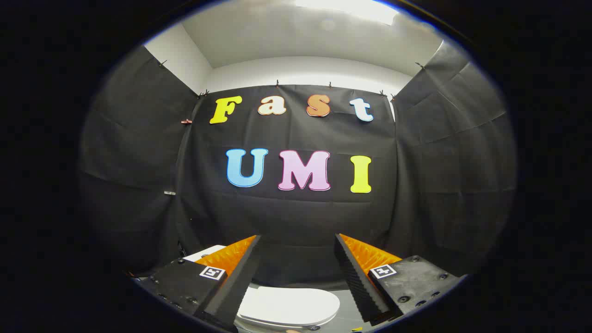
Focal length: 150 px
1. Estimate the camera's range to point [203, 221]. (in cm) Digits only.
90.9
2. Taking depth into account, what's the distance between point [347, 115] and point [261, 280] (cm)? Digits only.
171.1
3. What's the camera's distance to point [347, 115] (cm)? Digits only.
121.2
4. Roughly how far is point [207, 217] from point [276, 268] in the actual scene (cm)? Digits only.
65.5
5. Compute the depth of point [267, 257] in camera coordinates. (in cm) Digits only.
87.5
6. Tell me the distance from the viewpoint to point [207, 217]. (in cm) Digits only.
91.8
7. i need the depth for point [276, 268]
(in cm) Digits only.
85.6
